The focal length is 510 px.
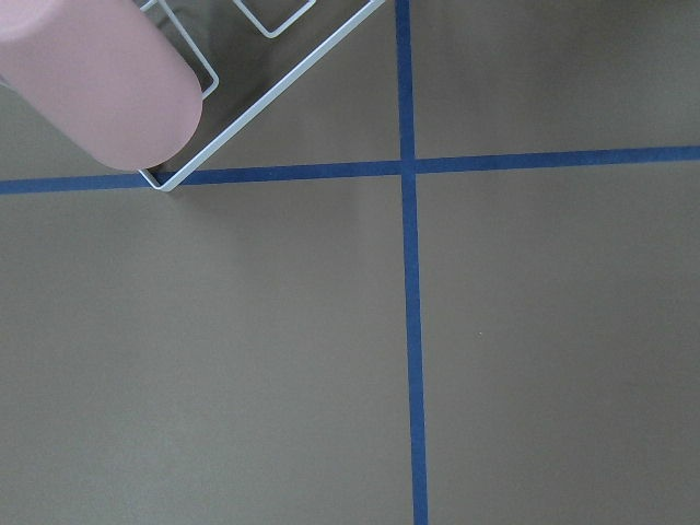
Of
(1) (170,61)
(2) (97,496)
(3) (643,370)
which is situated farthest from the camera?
(2) (97,496)

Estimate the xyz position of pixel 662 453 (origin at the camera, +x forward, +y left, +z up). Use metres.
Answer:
(0.340, -0.209, -0.126)

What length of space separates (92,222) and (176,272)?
0.072 meters

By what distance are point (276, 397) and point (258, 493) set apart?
0.231ft

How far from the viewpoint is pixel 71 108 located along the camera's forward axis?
0.236m

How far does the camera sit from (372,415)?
353 millimetres

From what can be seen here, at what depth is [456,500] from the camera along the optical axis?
1.151 feet

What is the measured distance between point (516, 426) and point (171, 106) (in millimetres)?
295

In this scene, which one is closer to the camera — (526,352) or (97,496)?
(526,352)

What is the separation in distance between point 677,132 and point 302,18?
0.262m

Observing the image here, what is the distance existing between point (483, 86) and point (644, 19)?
0.370ft

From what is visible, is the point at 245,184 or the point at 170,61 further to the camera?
the point at 245,184

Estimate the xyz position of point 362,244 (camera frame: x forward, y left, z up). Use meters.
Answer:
(0.351, -0.008, 0.014)

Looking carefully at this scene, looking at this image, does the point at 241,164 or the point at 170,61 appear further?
the point at 241,164

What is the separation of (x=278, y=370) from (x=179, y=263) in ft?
0.338

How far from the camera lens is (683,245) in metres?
0.335

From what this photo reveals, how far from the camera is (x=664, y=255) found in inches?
13.23

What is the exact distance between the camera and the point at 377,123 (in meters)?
0.348

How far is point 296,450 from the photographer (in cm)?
35.8

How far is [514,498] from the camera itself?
13.70 inches

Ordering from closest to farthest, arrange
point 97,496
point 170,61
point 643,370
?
point 170,61 → point 643,370 → point 97,496

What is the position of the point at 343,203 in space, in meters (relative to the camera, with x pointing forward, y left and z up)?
(0.351, 0.005, 0.042)

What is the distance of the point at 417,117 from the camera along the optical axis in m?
0.346
